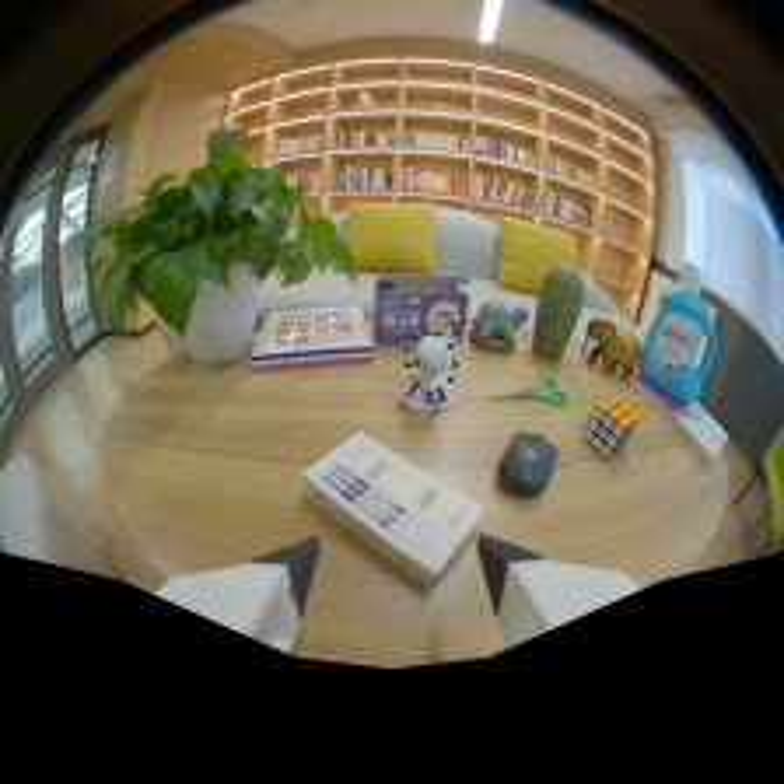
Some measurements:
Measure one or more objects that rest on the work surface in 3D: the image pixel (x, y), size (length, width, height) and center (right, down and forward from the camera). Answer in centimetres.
- black computer mouse: [526, 467]; [6.3, 5.0, 3.5]; [13.3, 7.7, 27.7] cm

